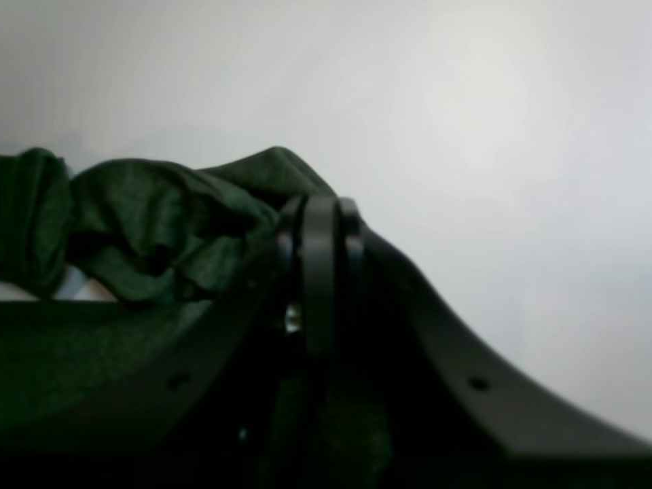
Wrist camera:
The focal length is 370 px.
**Which is further off, the spot at pixel (13, 127) or the spot at pixel (485, 157)?**
The spot at pixel (13, 127).

**depth of the spot at pixel (556, 356)
(in m)**
About 0.128 meters.

**Tell me the distance between the spot at pixel (168, 109) and the spot at pixel (49, 126). (in m)**
About 0.078 meters.

**I'd like to know the distance between the spot at pixel (486, 115) and the spot at pixel (485, 157). (in m)**
About 0.019 meters.

**Please report the distance between the lens and the spot at pixel (168, 109). (in m)**
About 0.189 meters.

**What depth does the camera see the spot at pixel (432, 219) at in m?**
About 0.147 meters.

**Distance of the spot at pixel (486, 115) from the lens in m?**
About 0.151 meters.

